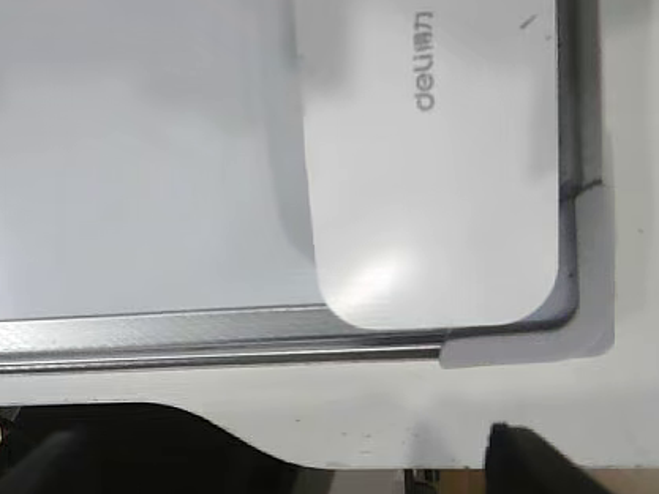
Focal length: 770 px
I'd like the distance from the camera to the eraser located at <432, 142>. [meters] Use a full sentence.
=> The eraser located at <432, 142> sits 0.186 m from the camera.
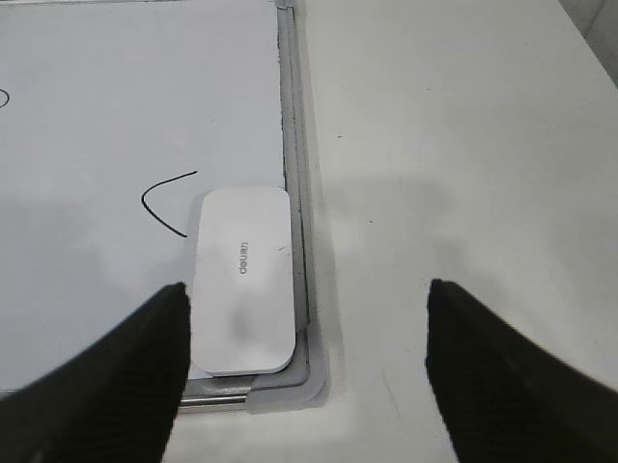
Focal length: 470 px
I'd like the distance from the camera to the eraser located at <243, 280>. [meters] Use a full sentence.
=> The eraser located at <243, 280> sits 0.293 m from the camera.
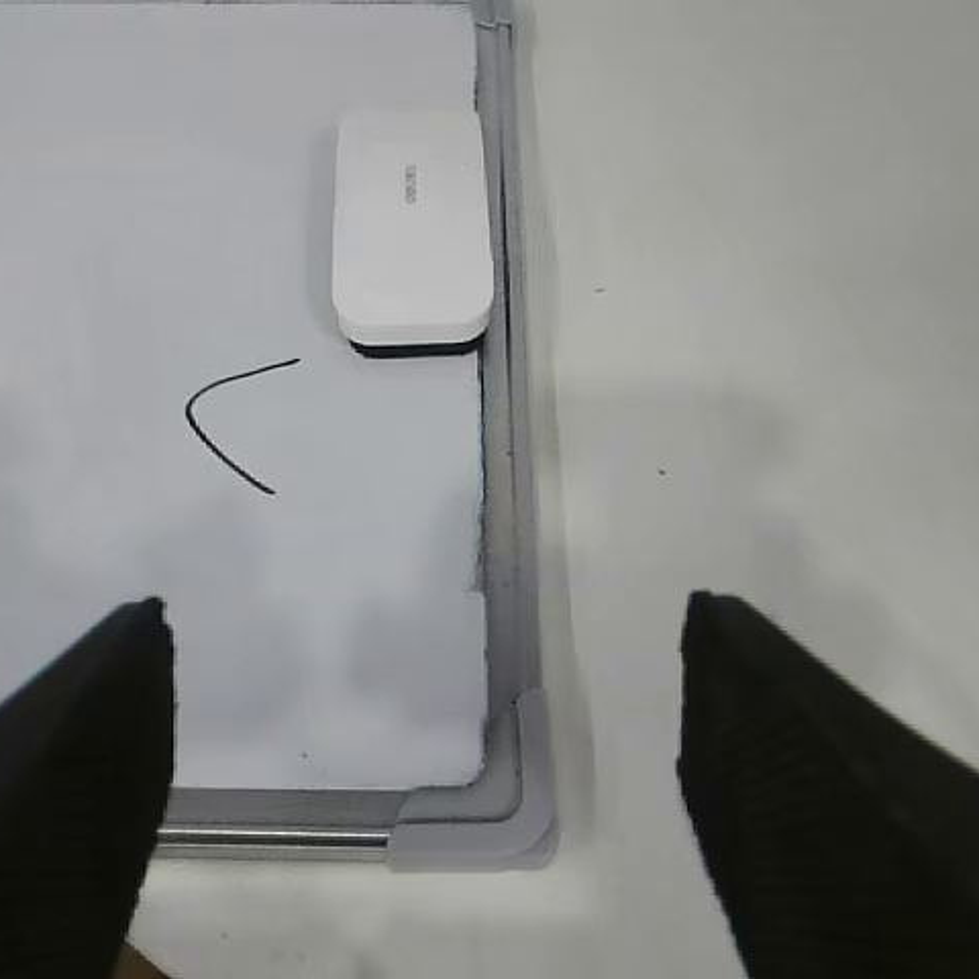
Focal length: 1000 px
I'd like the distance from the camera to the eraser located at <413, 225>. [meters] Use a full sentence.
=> The eraser located at <413, 225> sits 0.391 m from the camera.
